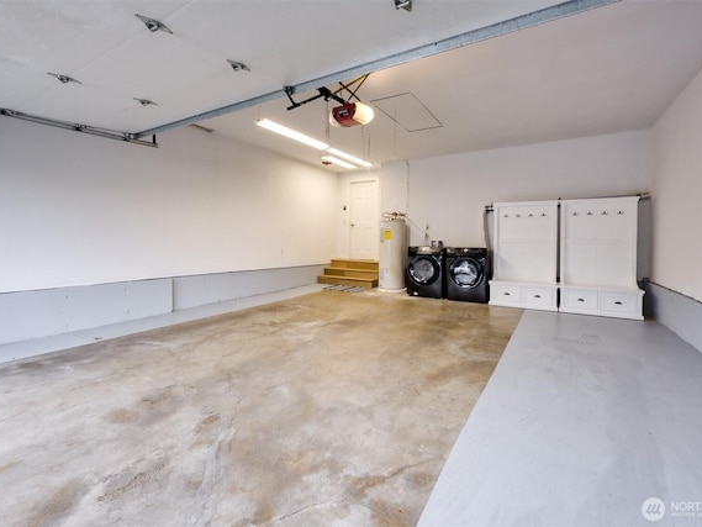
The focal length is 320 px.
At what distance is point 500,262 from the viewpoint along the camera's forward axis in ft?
19.0

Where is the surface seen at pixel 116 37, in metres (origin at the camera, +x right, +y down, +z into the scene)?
(-1.60, -1.55, 2.23)

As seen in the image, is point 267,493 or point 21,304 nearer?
point 267,493

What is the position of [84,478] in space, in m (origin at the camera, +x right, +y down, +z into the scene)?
(-1.30, 1.05, 1.59)

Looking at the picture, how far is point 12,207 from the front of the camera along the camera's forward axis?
367 cm

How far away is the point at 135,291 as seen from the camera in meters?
4.66

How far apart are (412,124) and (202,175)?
360 centimetres

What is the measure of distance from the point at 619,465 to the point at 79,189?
5.82m

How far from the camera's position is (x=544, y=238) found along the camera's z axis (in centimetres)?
540

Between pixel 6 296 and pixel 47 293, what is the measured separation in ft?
1.08

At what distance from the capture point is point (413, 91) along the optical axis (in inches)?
150

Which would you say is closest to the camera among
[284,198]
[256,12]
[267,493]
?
[267,493]

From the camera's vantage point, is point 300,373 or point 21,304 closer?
point 300,373

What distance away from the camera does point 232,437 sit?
74.4 inches

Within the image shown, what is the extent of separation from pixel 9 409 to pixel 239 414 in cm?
161

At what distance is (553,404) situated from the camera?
2.20m

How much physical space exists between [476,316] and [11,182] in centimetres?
605

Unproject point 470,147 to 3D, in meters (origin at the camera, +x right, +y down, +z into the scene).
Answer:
(2.37, -2.28, 6.18)

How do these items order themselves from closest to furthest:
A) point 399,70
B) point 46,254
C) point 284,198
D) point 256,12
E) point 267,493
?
point 267,493
point 256,12
point 399,70
point 46,254
point 284,198

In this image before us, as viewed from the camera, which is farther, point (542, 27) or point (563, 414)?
point (542, 27)

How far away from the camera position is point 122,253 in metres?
4.56

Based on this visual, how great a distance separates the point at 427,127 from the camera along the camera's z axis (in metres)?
5.08

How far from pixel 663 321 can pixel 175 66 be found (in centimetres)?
628
